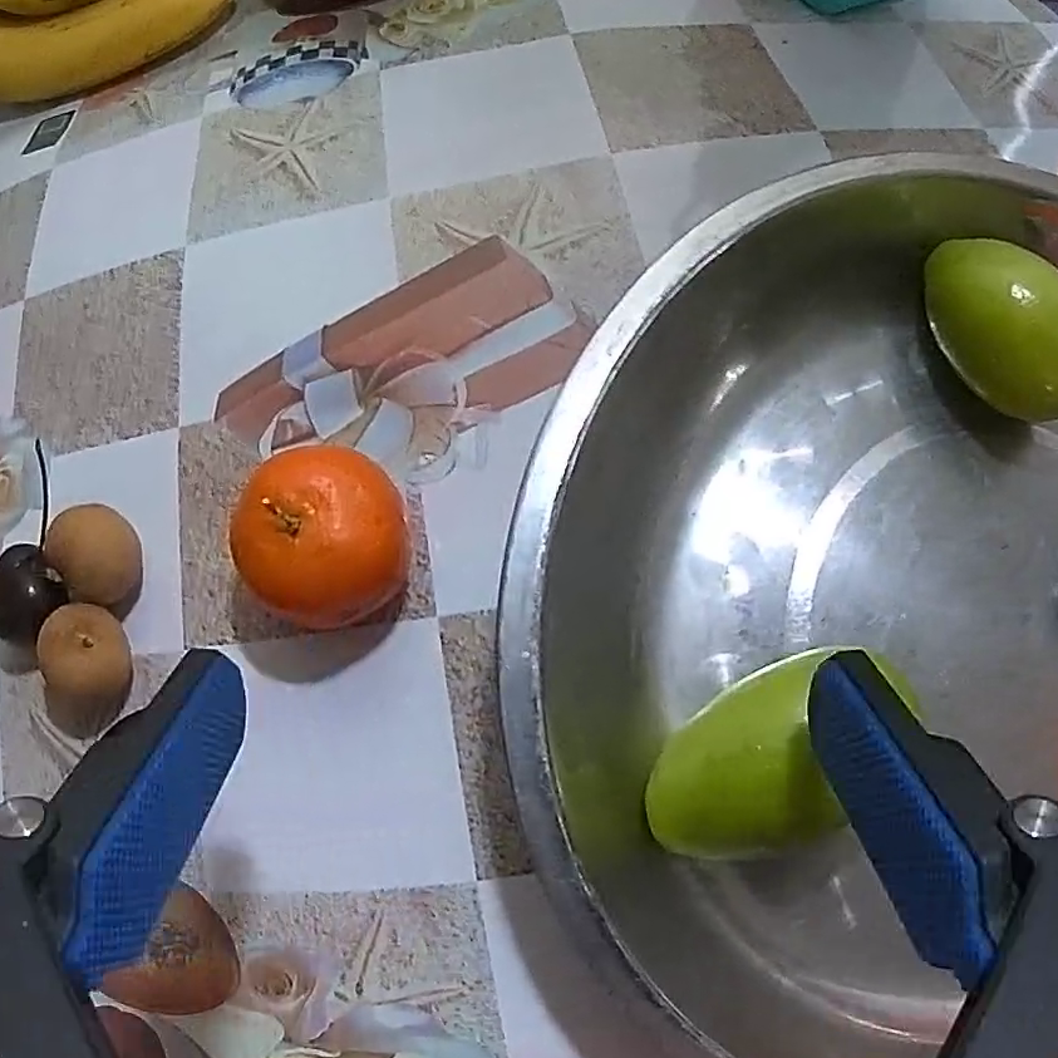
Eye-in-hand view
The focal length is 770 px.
### which is deeper the orange fruit located at (319,523) or the steel bowl
[A] the steel bowl
[B] the orange fruit
[A] the steel bowl

### the orange fruit located at (319,523), width
[A] 4 centimetres
[B] 8 centimetres
[A] 4 centimetres

